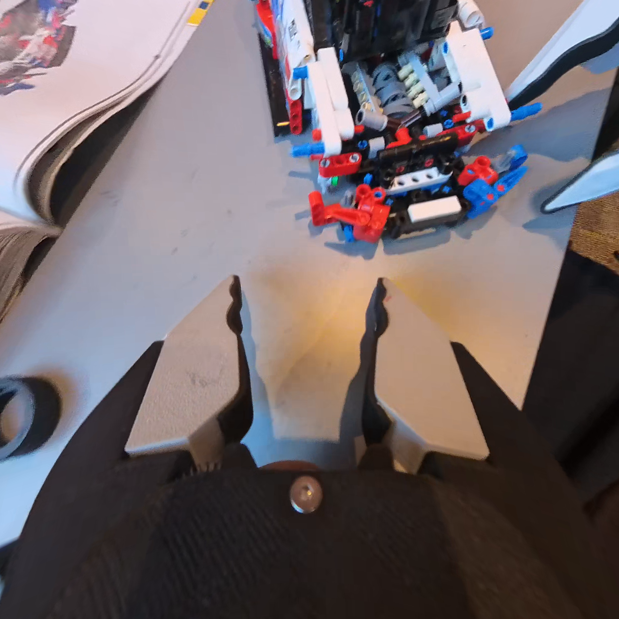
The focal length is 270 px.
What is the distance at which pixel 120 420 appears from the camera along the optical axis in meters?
0.066

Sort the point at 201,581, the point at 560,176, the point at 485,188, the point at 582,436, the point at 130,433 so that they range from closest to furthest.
1. the point at 201,581
2. the point at 130,433
3. the point at 485,188
4. the point at 560,176
5. the point at 582,436

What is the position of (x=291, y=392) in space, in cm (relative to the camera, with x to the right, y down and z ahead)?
(-1.0, 4.4, 14.7)

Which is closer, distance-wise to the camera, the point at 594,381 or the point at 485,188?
the point at 485,188

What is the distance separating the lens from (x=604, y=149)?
575mm

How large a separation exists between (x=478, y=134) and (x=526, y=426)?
189 mm

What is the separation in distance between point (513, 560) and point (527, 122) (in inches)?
9.27

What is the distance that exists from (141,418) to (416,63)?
8.07 inches

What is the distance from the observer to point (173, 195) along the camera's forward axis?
0.184 meters

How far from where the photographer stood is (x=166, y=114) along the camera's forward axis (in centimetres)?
20.2

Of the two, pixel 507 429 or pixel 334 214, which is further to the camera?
pixel 334 214

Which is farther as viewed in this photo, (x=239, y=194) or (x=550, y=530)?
(x=239, y=194)

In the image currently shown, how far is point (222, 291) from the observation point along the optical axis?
0.116m

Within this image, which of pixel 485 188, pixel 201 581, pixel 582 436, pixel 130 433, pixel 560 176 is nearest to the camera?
pixel 201 581

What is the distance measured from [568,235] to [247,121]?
218 millimetres

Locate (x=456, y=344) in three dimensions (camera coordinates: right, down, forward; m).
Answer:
(0.048, 0.011, 0.090)

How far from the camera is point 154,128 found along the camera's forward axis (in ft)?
0.655

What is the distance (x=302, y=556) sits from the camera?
0.143 ft

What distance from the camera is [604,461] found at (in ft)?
0.615

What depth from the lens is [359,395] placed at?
0.144 meters

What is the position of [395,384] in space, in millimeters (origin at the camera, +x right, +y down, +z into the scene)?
(24, 21, 76)

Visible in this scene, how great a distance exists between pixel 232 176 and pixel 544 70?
0.179 meters

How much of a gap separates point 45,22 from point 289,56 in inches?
10.48
